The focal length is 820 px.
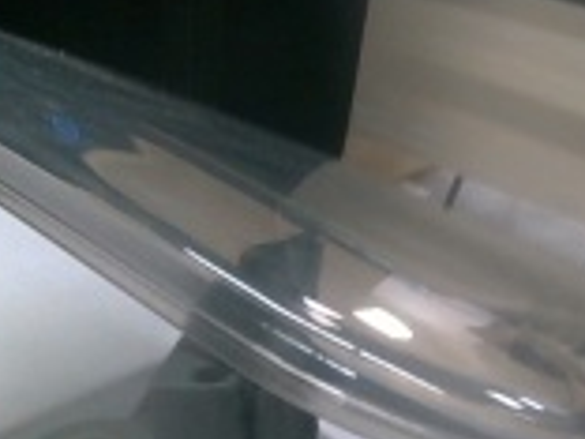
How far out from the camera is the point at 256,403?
0.263 ft

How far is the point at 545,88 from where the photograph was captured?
147.7 centimetres

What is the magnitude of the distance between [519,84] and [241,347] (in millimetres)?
1520

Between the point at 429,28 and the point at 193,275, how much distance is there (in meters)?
1.606

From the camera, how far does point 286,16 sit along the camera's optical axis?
1.423m

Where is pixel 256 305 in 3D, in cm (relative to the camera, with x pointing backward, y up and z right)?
(-8.5, -0.9, -0.3)

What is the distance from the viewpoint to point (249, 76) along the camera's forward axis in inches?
60.51

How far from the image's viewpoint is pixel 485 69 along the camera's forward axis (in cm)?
155.7

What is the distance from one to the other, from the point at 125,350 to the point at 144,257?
0.866ft

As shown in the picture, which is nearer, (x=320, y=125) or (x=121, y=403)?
(x=121, y=403)

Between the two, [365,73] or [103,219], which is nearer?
[103,219]

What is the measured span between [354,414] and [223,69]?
60.48 inches

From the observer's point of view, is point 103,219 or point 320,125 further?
point 320,125

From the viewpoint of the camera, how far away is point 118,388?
345 mm

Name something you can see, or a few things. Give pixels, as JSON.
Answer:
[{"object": "lid", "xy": [395, 309]}]

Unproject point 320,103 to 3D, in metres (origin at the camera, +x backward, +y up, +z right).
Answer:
(-1.434, 0.201, 0.054)

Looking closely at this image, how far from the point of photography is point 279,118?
1.519m

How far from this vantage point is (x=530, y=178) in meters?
1.555
